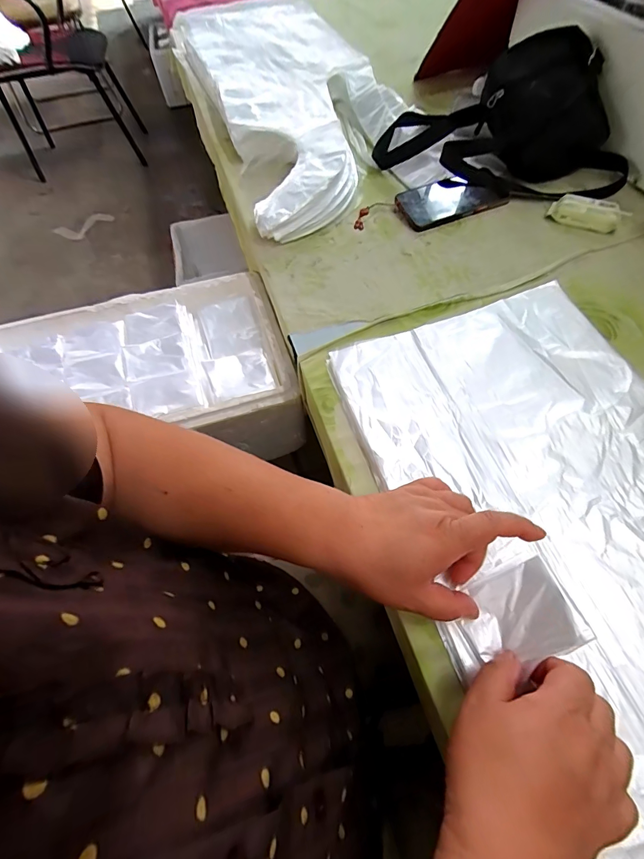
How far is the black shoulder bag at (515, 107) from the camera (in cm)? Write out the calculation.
Edge pixels: (373, 159), (626, 159)
True span across the view ≈ 38.7 cm
Span in the image = 626 - 373 = 253 px
Focal length ≈ 390 px
Depth = focal length * true span / span in the image = 390 * 38.7 / 253 = 59.7 cm
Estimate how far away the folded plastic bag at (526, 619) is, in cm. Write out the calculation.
Edge pixels: (450, 656), (566, 592)
True span across the view ≈ 10.3 cm
Span in the image = sqrt((566 - 450)^2 + (656 - 592)^2) = 132 px
Depth = focal length * true span / span in the image = 390 * 10.3 / 132 = 30.4 cm
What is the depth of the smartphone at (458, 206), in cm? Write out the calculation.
Edge pixels: (412, 229), (507, 198)
True span across the view ≈ 15.4 cm
Span in the image = sqrt((507 - 412)^2 + (229 - 198)^2) = 100 px
Depth = focal length * true span / span in the image = 390 * 15.4 / 100 = 60.1 cm
